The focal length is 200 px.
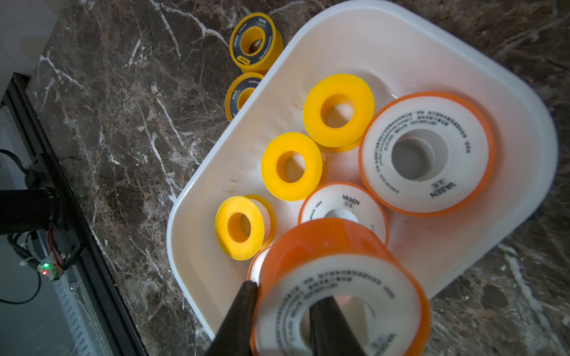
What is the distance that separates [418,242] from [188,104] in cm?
28.0

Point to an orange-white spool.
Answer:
[333, 256]

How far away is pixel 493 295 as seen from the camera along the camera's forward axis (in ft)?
0.492

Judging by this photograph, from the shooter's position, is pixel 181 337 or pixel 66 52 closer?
pixel 181 337

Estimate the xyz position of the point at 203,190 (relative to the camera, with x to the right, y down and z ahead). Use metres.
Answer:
(-0.073, 0.012, 0.181)

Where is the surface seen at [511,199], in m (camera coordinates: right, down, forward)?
(0.117, 0.011, 0.102)

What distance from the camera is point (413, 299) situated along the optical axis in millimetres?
74

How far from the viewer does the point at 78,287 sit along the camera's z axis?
0.316 metres

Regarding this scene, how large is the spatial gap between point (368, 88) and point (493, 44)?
0.334 ft

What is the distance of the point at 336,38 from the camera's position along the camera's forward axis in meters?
0.148

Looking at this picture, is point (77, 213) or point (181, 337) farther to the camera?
point (77, 213)

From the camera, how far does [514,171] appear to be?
106mm

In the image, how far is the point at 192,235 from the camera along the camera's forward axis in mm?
189

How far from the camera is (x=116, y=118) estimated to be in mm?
306

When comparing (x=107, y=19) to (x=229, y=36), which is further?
(x=107, y=19)

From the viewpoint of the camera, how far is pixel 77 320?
31.4 cm

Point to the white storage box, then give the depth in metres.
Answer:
(401, 21), 0.120 metres

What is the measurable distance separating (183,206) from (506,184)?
220mm

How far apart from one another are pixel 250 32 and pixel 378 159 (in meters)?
0.184
